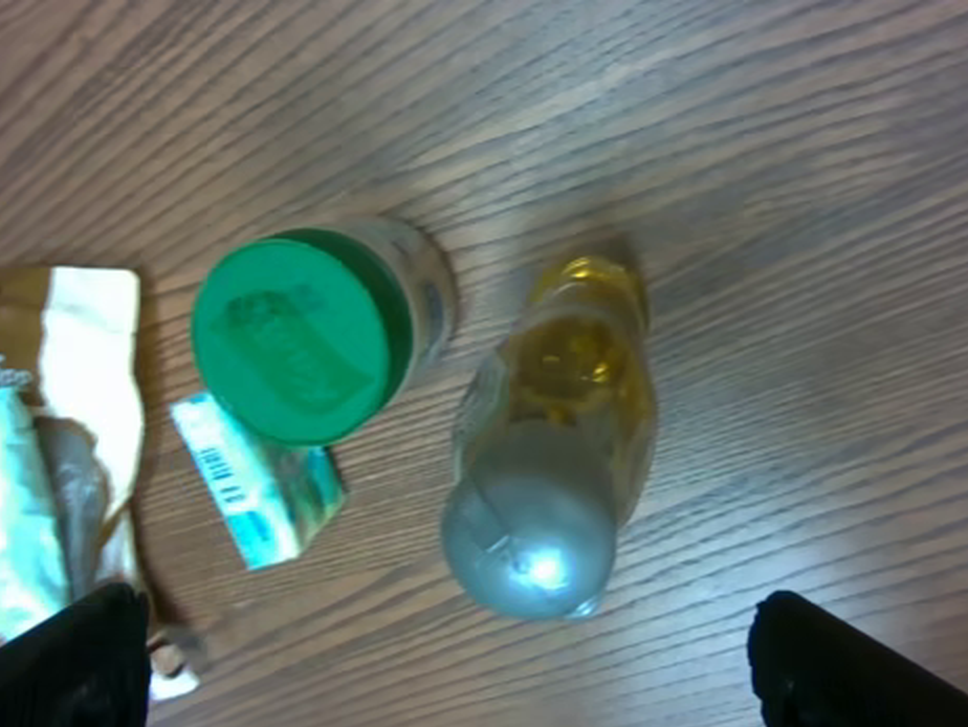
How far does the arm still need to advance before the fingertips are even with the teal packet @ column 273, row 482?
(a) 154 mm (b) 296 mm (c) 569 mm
a

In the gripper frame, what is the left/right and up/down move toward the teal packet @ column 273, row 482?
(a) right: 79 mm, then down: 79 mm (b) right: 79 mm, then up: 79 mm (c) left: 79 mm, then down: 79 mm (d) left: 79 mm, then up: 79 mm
c

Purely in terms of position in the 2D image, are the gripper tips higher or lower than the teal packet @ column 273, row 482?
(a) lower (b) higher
a

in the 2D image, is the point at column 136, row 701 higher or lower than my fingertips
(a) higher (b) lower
b

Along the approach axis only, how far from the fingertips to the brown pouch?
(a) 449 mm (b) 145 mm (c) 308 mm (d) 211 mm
d

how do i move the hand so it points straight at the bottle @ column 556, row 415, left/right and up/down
right: 16 mm, then up: 10 mm

